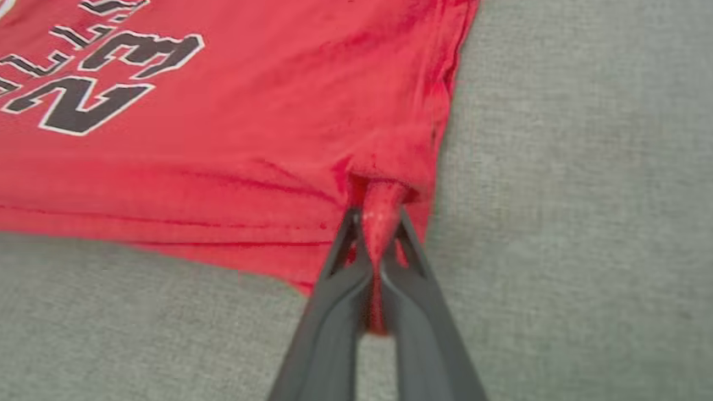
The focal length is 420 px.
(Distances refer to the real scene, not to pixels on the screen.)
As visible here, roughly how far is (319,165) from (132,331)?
9.1cm

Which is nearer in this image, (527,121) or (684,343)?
(684,343)

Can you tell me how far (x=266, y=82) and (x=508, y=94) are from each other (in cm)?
11.0

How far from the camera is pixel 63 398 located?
0.148 m

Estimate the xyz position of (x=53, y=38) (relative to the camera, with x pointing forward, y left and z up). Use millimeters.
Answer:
(266, 197, 105)

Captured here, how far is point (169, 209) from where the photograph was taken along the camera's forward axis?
162mm

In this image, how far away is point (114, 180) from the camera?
169mm

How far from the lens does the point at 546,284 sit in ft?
0.434

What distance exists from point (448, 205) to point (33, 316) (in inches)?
6.61

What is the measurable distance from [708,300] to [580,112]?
8.0 cm

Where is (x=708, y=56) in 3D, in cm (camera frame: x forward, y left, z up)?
(16.7, -15.2, 6.3)

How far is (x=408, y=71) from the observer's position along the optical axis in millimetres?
183

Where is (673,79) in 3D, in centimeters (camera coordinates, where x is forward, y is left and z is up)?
(16.3, -13.3, 5.1)

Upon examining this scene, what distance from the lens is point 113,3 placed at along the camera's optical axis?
10.95 inches

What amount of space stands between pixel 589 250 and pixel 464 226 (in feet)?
0.137

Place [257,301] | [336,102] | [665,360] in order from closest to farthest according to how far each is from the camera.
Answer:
[665,360] → [257,301] → [336,102]

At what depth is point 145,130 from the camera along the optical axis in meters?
0.189

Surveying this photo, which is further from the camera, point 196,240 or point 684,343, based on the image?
point 196,240

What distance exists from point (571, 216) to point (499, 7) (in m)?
0.123

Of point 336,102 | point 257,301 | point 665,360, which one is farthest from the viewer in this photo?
point 336,102

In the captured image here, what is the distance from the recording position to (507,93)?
0.569ft

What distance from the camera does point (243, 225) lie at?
0.158 m
